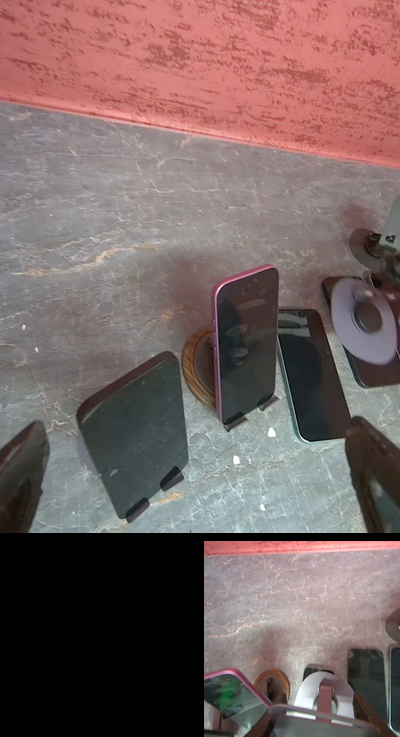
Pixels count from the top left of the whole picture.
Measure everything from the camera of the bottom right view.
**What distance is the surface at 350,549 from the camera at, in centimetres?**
Approximately 31.2 centimetres

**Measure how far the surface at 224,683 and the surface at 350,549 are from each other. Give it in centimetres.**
Approximately 42.7 centimetres

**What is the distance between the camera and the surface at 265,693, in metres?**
Approximately 0.250 metres

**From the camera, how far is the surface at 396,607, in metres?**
Approximately 0.229 metres

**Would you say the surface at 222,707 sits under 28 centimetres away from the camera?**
Yes

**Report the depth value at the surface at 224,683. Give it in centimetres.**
Approximately 16.7 centimetres

